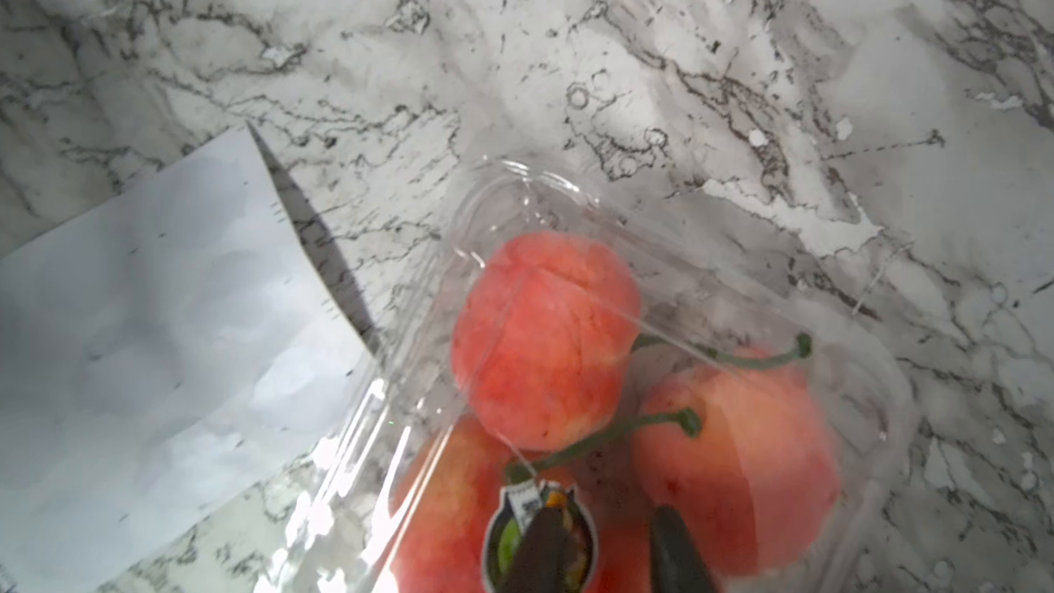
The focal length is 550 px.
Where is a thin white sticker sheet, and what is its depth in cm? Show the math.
Location: (143, 362)
Opposite edges: (1, 260), (171, 539)
Size in the image = sqrt((171 - 1)^2 + (539 - 260)^2) = 327 px
Real size: about 7.6 cm
Distance from the camera = focal length * real size / size in the image = 550 * 7.6 / 327 = 12.8 cm
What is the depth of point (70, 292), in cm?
13.4
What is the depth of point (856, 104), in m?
0.148
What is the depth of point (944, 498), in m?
0.148
